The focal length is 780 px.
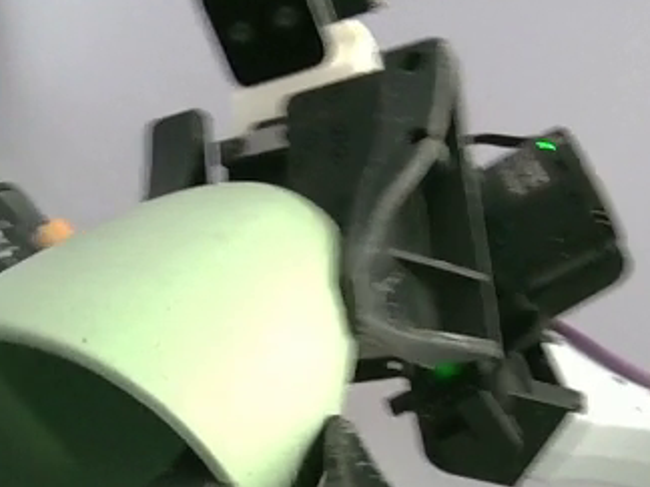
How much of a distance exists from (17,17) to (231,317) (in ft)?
2.488

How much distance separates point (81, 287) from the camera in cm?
11.6

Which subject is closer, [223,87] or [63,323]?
[63,323]

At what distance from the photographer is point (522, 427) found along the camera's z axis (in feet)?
1.158

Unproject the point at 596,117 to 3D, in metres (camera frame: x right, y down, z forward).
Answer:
(0.241, -0.110, 0.720)

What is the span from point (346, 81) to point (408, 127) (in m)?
0.048

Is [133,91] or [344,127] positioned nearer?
[344,127]

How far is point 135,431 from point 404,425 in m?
0.695

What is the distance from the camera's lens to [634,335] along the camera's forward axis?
0.764 m

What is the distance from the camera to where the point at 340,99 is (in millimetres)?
268

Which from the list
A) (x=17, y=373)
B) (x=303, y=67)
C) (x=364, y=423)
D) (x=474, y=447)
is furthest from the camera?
(x=364, y=423)

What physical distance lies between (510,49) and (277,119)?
1.564ft

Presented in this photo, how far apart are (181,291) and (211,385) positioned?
2.0 cm

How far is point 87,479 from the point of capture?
6.19 inches

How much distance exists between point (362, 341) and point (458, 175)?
0.087m

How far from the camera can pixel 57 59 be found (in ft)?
2.601

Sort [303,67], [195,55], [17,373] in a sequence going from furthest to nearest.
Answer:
[195,55] > [303,67] > [17,373]

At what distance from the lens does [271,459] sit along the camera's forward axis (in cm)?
11.5

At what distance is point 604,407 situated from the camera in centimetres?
36.8

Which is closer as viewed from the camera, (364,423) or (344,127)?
(344,127)

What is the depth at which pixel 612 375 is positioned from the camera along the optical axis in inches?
15.50

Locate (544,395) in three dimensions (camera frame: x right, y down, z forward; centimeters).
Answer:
(9.9, 6.9, 35.2)

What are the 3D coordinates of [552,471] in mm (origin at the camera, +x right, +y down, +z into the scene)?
(111, 112, 377)
